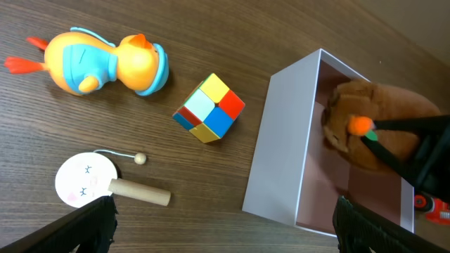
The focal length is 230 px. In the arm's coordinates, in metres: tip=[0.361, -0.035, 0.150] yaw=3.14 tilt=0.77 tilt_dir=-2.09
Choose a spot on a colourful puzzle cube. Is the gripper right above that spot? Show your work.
Colourful puzzle cube: at (209, 111)
Spot straight below the gripper: (159, 186)
Offset right in the picture ≈ 0.039 m
Offset up in the picture ≈ 0.075 m
Picture right, in the arm's axes = (cos(yaw), sin(yaw)) = (cos(3.14), sin(3.14)) = (-1.000, 0.002)
Picture up, in the arm's axes = (-sin(yaw), cos(yaw)) = (-0.002, -1.000)
Move = offset right × picture right + offset up × picture up = 0.039 × (-1.000, 0.002) + 0.075 × (-0.002, -1.000) = (-0.039, -0.075) m
Goal = tip + move = (0.361, -0.035) + (-0.039, -0.075) = (0.322, -0.110) m
Length of the move = √((-0.039)² + (-0.075)²) = 0.085 m
Lined up (within 0.02 m)? 0.085 ≥ 0.02, so no
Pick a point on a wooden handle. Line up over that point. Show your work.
Wooden handle: at (129, 189)
Spot straight below the gripper: (159, 186)
Offset right in the picture ≈ -0.028 m
Offset up in the picture ≈ -0.002 m
Picture right, in the arm's axes = (cos(yaw), sin(yaw)) = (cos(3.14), sin(3.14)) = (-1.000, 0.002)
Picture up, in the arm's axes = (-sin(yaw), cos(yaw)) = (-0.002, -1.000)
Move = offset right × picture right + offset up × picture up = -0.028 × (-1.000, 0.002) + (-0.002) × (-0.002, -1.000) = (0.028, 0.002) m
Goal = tip + move = (0.361, -0.035) + (0.028, 0.002) = (0.389, -0.033) m
Length of the move = √(0.028² + 0.002²) = 0.028 m
Lined up already (within 0.02 m)? 0.028 ≥ 0.02, so no
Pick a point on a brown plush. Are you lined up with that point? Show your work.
Brown plush: at (361, 98)
Spot straight below the gripper: (159, 186)
Offset right in the picture ≈ 0.190 m
Offset up in the picture ≈ 0.093 m
Picture right, in the arm's axes = (cos(yaw), sin(yaw)) = (cos(3.14), sin(3.14)) = (-1.000, 0.002)
Picture up, in the arm's axes = (-sin(yaw), cos(yaw)) = (-0.002, -1.000)
Move = offset right × picture right + offset up × picture up = 0.190 × (-1.000, 0.002) + 0.093 × (-0.002, -1.000) = (-0.190, -0.093) m
Goal = tip + move = (0.361, -0.035) + (-0.190, -0.093) = (0.171, -0.128) m
Length of the move = √((-0.190)² + (-0.093)²) = 0.212 m
Lined up (within 0.02 m)? 0.212 ≥ 0.02, so no
